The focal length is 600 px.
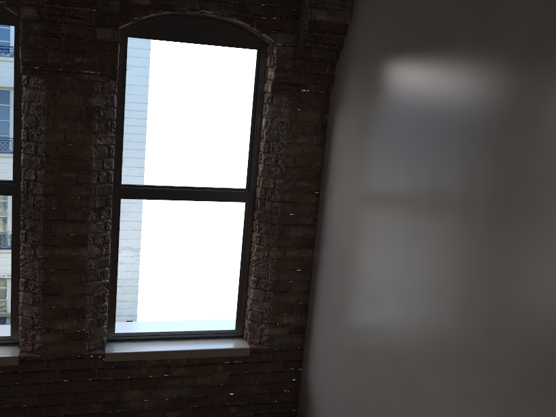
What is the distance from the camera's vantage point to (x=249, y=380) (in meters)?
4.14

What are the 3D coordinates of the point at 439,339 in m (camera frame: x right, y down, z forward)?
(0.69, 0.56, 2.60)

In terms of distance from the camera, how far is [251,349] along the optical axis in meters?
4.10

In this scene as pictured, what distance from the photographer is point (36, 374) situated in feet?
12.2

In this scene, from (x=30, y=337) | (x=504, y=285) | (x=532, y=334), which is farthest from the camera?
(x=30, y=337)

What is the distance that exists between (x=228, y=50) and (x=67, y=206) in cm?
139

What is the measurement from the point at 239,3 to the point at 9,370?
104 inches

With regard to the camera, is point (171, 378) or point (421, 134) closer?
point (421, 134)

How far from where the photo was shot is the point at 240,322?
13.8ft

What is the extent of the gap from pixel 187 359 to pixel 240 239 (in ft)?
2.84

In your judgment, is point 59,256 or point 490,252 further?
point 59,256

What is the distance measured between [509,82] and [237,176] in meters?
2.14

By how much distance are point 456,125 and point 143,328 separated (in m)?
2.52

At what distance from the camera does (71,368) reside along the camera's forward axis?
378cm

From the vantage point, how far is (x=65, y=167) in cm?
348

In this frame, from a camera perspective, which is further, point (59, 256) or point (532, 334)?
point (59, 256)

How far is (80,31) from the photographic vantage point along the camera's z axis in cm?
325

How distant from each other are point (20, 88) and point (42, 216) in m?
0.77

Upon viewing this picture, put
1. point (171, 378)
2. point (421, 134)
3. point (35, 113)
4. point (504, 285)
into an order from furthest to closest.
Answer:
point (171, 378)
point (35, 113)
point (421, 134)
point (504, 285)

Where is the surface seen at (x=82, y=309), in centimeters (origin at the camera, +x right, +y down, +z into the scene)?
(-121, 63, 370)

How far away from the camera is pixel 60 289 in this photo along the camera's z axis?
3.64 meters

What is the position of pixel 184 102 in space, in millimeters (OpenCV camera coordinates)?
(-600, -676, 3783)

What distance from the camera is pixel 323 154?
392 cm
